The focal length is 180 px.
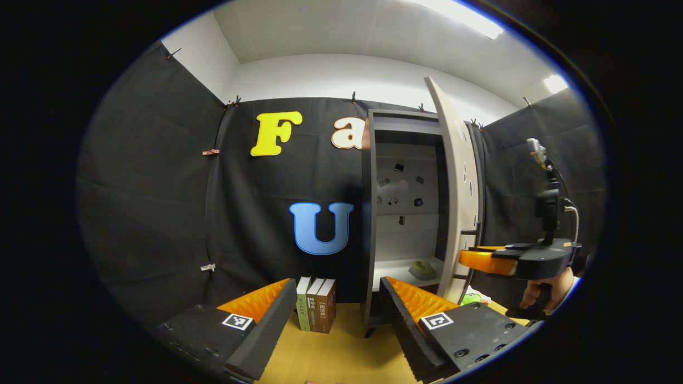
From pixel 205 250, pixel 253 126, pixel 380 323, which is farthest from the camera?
pixel 253 126

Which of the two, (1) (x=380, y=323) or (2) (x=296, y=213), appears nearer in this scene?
(1) (x=380, y=323)

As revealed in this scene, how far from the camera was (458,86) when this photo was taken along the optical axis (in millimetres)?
1029

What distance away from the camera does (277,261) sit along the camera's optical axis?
835mm

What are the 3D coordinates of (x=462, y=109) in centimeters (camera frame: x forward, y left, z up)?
(99.5, -94.4, 73.8)

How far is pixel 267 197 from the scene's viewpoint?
864mm

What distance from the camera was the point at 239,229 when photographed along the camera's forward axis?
0.806 metres

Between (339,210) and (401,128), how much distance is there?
557 mm

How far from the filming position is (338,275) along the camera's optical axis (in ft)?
2.878

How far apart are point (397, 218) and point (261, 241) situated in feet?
2.290

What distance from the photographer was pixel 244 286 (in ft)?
2.500

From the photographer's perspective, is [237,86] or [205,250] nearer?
[205,250]

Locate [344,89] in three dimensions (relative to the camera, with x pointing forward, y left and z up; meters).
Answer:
(1.001, -0.026, 0.781)

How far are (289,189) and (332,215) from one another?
0.271m

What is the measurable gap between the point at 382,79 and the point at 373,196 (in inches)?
43.57

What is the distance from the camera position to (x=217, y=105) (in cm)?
76.1

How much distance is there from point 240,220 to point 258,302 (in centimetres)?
86.3

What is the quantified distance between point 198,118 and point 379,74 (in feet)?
4.055

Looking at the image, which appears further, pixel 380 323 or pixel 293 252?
pixel 293 252

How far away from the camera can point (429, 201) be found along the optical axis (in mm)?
795

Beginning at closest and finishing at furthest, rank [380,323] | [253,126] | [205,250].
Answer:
[380,323]
[205,250]
[253,126]

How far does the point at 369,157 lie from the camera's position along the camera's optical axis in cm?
52.5

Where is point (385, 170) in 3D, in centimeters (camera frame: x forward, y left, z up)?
(82.7, -21.1, 12.0)
